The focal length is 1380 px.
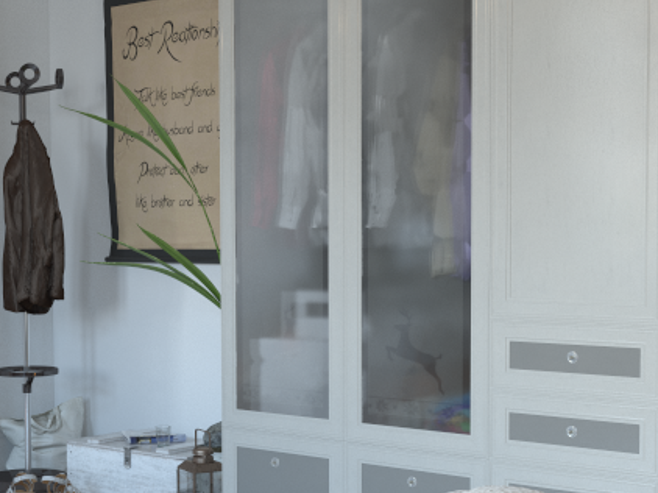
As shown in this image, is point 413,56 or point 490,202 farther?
point 413,56

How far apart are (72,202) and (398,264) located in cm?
176

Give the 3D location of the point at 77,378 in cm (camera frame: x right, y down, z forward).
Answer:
(-108, 56, 584)

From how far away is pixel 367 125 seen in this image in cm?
666

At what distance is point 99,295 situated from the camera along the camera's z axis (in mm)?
5756

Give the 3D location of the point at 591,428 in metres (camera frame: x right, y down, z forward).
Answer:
(0.66, 0.47, 3.62)

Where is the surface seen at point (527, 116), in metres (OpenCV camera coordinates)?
(0.51, -0.34, 3.72)

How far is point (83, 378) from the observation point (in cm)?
582

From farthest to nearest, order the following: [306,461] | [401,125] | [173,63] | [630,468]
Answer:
[401,125], [173,63], [306,461], [630,468]

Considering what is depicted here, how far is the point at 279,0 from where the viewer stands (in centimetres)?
713

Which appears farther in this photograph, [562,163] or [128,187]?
[128,187]

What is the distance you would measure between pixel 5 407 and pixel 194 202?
1239 millimetres

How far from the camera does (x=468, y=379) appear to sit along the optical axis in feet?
21.5

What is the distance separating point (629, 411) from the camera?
3.56 metres

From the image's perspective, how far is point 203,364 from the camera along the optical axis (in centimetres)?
541

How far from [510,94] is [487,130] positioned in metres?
0.11

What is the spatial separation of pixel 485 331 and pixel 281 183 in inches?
122

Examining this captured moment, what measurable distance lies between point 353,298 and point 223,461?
2.40 ft

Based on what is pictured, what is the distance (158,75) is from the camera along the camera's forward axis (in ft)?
18.0

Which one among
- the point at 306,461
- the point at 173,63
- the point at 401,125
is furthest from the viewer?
the point at 401,125

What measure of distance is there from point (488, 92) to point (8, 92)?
8.64ft

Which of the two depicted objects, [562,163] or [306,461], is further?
[306,461]

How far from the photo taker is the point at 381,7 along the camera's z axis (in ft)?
23.7
